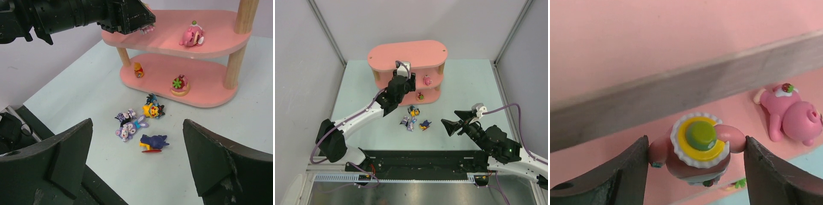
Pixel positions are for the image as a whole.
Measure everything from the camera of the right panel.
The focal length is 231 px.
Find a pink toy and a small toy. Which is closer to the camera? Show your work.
Pink toy: pixel (793, 114), depth ≈ 19.4 cm
Small toy: pixel (697, 146), depth ≈ 11.9 cm
Compare the depths: 11.9 < 19.4
Closer to the camera: small toy
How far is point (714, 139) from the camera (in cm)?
12.0
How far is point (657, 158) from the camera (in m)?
0.13
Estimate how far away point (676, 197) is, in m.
0.19
